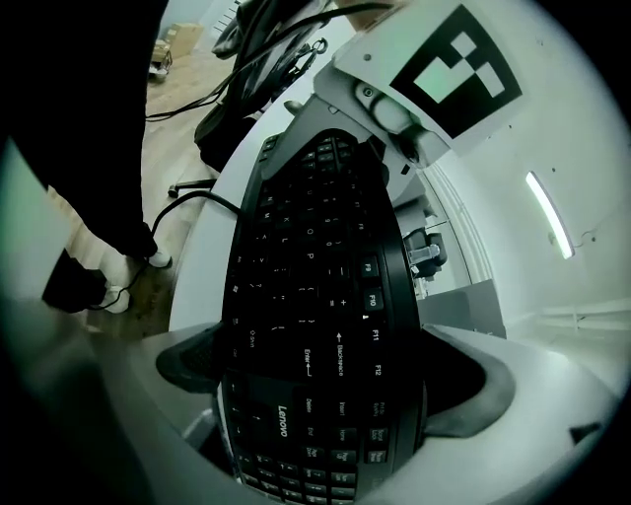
Seen from the camera, the keyboard near column 316, row 256 lies at a depth of 0.112m.
From the viewpoint of this photo, the point at column 421, row 259 is 0.878m away.
The actual distance between the keyboard near column 316, row 256 and the point at column 406, row 170 is close to 0.115m.
A straight line from the point at column 398, row 246 to the point at column 388, row 300 would be 0.040m long.
The camera is separated from the point at column 388, row 300 by 0.094m.
